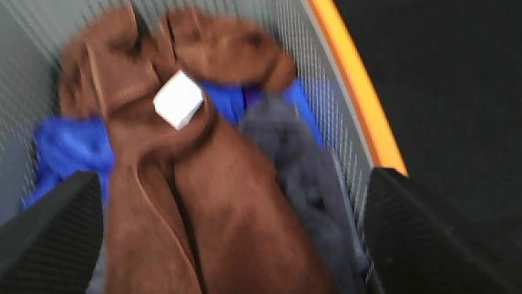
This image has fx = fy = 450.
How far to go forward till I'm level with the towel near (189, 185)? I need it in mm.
183
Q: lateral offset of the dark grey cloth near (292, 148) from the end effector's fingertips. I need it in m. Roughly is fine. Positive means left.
-0.05
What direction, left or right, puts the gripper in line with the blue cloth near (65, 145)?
left
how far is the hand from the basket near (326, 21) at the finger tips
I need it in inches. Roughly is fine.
7
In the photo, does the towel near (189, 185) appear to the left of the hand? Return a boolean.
true
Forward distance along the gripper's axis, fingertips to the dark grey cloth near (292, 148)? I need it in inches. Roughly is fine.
9
